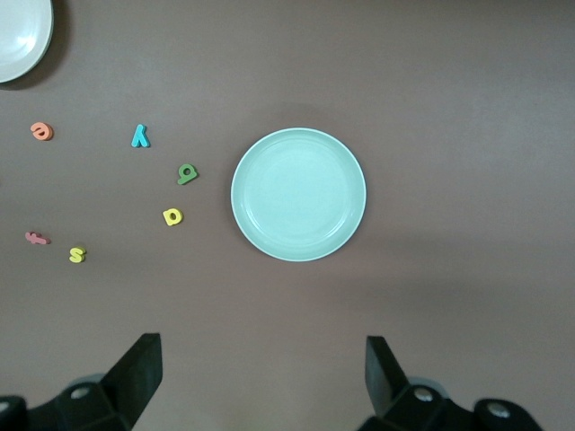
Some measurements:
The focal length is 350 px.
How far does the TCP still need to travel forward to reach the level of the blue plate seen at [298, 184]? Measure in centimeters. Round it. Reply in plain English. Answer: The blue plate seen at [298, 184]: 38 cm.
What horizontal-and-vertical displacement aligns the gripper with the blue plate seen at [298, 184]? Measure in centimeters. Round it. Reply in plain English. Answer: The offset is 3 cm to the right and 7 cm up.
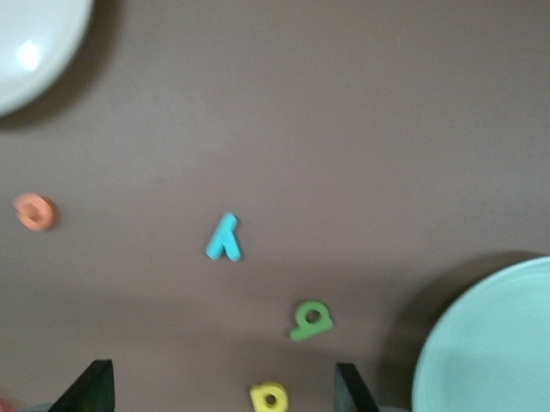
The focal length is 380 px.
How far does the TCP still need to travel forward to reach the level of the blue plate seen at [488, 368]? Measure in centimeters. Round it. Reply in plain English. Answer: The blue plate seen at [488, 368]: 10 cm.
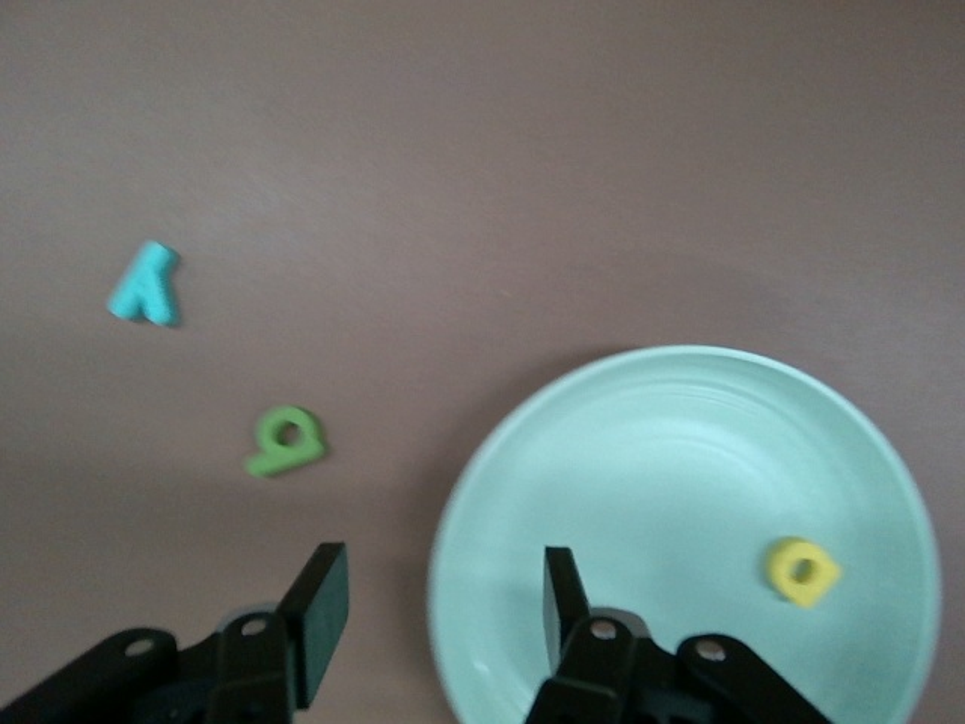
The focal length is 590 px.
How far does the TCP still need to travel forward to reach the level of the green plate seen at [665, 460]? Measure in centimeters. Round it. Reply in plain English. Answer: The green plate seen at [665, 460]: 8 cm.
